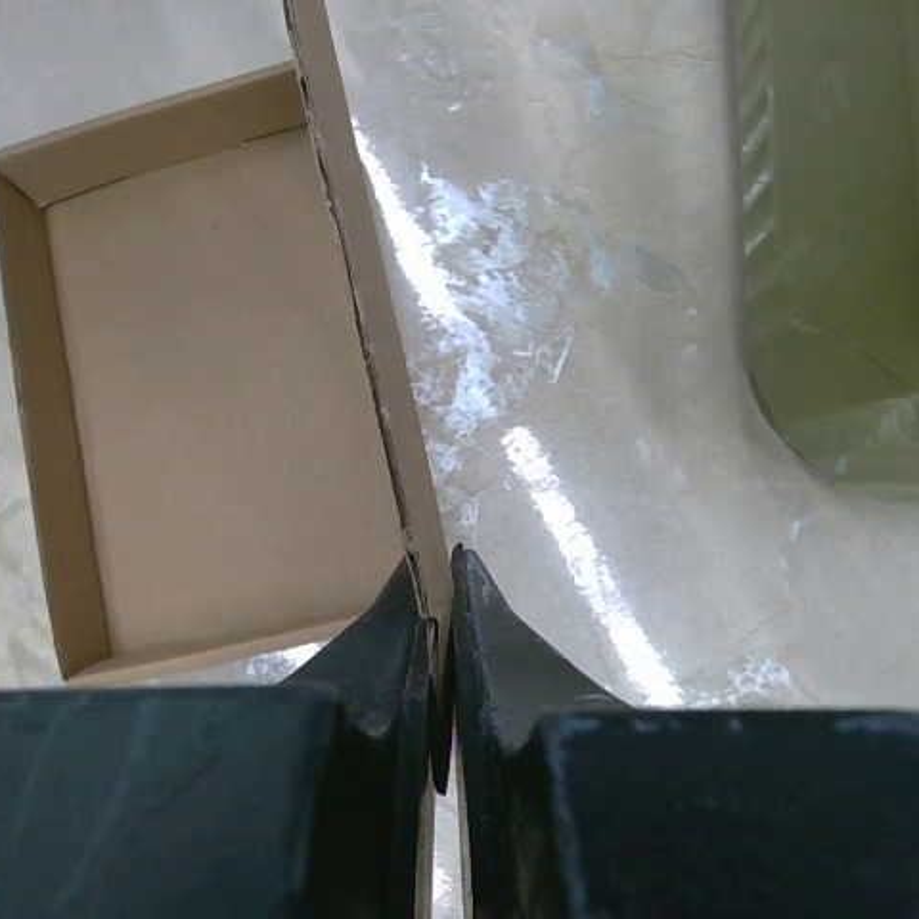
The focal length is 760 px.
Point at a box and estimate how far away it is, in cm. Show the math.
Pixel: (230, 477)
Edges: (145, 105), (262, 652)
Size in the image = sqrt((262 - 145)^2 + (652 - 105)^2) = 559 px
Real size ≈ 20.4 cm
Distance = focal length * real size / size in the image = 760 * 20.4 / 559 = 27.7 cm
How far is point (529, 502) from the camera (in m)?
0.300
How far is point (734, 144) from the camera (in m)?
0.307
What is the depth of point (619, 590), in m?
0.297
